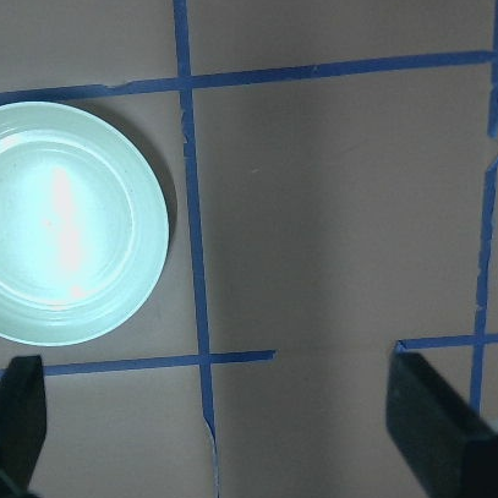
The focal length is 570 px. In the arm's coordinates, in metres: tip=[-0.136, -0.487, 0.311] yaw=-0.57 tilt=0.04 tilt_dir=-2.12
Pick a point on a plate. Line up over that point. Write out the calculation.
Plate: pixel (43, 224)
Spot straight below the gripper: (196, 182)
Offset right in the picture ~ -0.125 m
Offset up in the picture ~ -0.033 m
Picture right, in the arm's axes = (cos(yaw), sin(yaw)) = (cos(-0.57), sin(-0.57)) = (0.842, -0.540)
Picture up, in the arm's axes = (-sin(yaw), cos(yaw)) = (0.540, 0.842)
Move = offset right * picture right + offset up * picture up = -0.125 * (0.842, -0.540) + (-0.033) * (0.540, 0.842) = (-0.123, 0.040) m
Goal = tip + move = (-0.136, -0.487) + (-0.123, 0.040) = (-0.259, -0.447) m
Distance to move = sqrt((-0.123)**2 + 0.040**2) = 0.129 m
Already lined up (within 0.02 m)? 0.129 >= 0.02, so no
